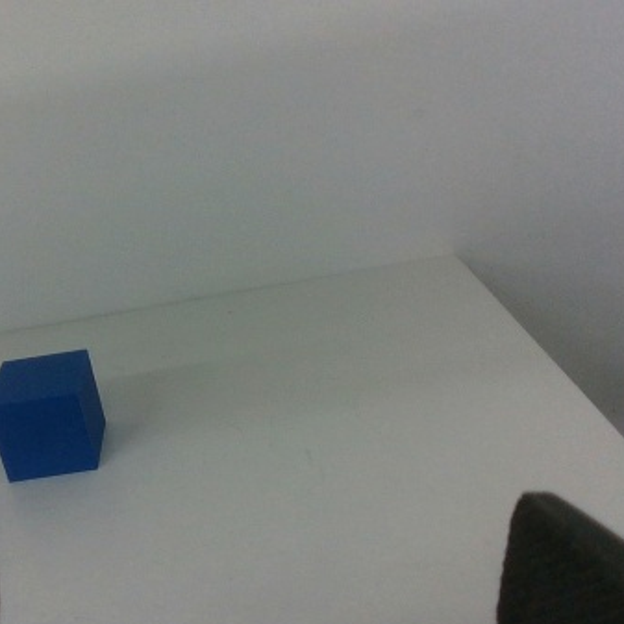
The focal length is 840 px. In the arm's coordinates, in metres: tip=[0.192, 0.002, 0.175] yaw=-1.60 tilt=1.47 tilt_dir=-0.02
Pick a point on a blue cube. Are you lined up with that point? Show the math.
Blue cube: pixel (45, 413)
Going straight down, the gripper lands: below the picture
Error right in the picture: about -0.110 m
Error up in the picture: about 0.289 m
Picture right, in the arm's axes = (cos(yaw), sin(yaw)) = (cos(-1.60), sin(-1.60)) = (-0.029, -1.000)
Picture up, in the arm's axes = (-sin(yaw), cos(yaw)) = (1.000, -0.029)
Move = error right * picture right + error up * picture up = -0.110 * (-0.029, -1.000) + 0.289 * (1.000, -0.029) = (0.292, 0.102) m
New position = tip + move = (0.192, 0.002) + (0.292, 0.102) = (0.484, 0.104) m
Length of the move = sqrt(0.292^2 + 0.102^2) = 0.309 m
Lined up (within 0.02 m)? 0.309 >= 0.02, so no
